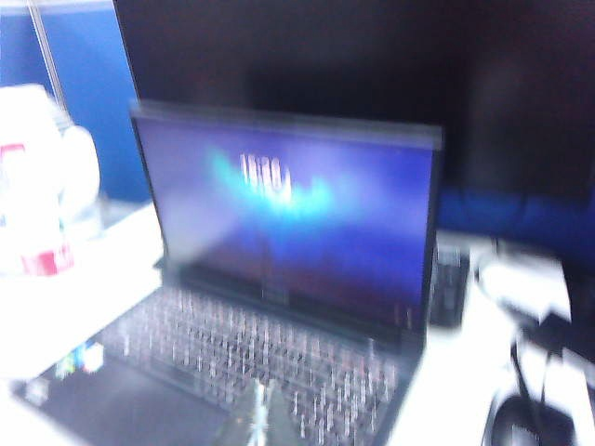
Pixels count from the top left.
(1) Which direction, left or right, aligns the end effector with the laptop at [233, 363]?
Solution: Left
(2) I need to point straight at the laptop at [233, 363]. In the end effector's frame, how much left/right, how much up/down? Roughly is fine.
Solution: 7 cm to the left; 28 cm down
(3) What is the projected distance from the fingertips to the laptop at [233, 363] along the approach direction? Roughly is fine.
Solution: 24 cm
